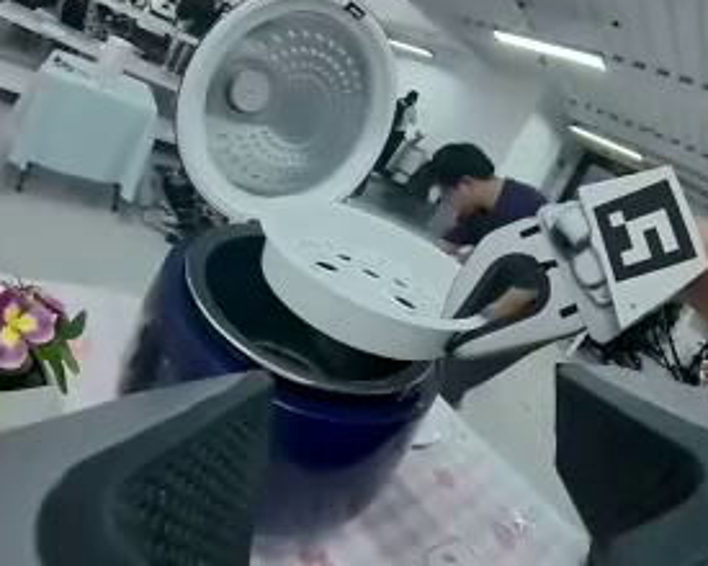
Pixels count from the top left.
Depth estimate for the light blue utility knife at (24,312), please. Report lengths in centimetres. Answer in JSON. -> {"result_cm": null}
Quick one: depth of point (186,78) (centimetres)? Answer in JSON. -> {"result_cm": 29.9}
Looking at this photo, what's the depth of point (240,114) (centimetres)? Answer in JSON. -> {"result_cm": 36.4}
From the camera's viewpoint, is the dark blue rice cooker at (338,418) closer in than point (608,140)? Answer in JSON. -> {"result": true}
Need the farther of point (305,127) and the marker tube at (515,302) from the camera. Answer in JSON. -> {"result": null}
